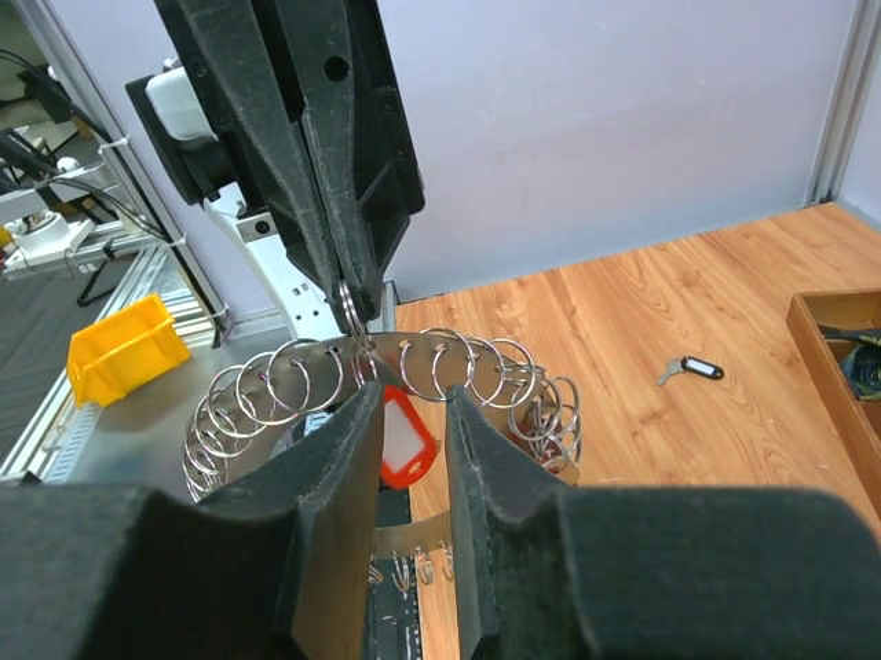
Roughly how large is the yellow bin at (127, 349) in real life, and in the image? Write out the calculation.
Physical span ~ 17.0 cm
Opposite edges: (70, 379), (172, 328)
Span in pixels = sqrt((172 - 70)**2 + (379 - 328)**2) = 114 px
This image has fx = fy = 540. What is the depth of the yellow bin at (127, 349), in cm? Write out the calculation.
Distance from the camera = focal length * physical span / span in pixels = 540 * 17.0 / 114 = 80.5 cm
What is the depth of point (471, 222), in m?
0.859
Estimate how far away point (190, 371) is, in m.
0.842
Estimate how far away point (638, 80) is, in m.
0.749
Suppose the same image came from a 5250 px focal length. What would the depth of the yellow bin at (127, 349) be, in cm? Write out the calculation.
Distance from the camera = focal length * physical span / span in pixels = 5250 * 17.0 / 114 = 782.9 cm
